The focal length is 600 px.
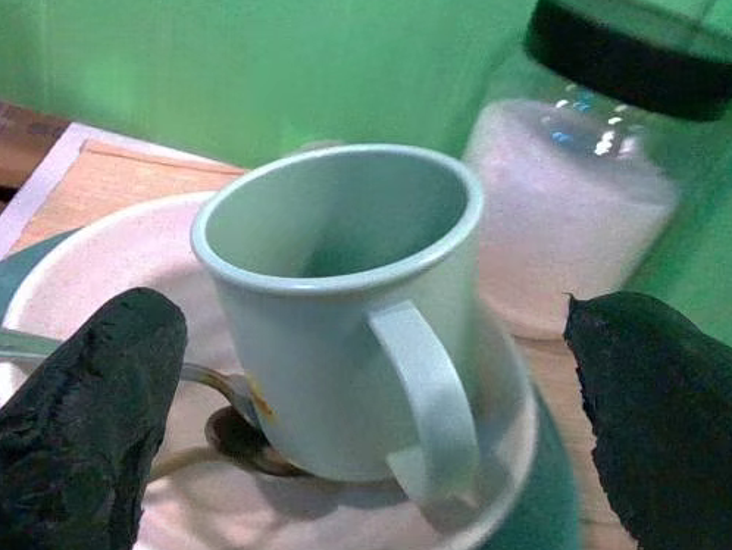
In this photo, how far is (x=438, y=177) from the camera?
18.4cm

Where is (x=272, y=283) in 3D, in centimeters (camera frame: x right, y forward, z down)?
(-2.2, 14.1, 0.2)

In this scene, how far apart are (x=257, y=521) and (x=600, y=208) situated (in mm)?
191

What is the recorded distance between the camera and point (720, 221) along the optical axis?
27.8cm

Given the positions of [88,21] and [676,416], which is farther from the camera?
[88,21]

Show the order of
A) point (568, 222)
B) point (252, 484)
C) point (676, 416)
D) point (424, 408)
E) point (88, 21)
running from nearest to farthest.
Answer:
point (676, 416) → point (424, 408) → point (252, 484) → point (568, 222) → point (88, 21)

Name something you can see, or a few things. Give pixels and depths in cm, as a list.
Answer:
- cup (338,299): 13.8 cm

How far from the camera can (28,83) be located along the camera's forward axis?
37.7cm

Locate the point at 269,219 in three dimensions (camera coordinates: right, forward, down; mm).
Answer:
(-33, 200, -19)

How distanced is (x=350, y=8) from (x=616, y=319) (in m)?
0.296

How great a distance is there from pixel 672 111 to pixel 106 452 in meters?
0.245

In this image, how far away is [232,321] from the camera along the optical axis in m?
0.160

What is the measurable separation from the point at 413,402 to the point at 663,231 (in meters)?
0.212

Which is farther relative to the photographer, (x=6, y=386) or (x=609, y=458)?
(x=6, y=386)

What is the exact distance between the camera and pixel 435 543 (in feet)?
0.487

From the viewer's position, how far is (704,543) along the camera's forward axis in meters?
0.070

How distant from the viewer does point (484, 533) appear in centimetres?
15.0

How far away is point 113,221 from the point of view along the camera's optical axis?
0.206 m
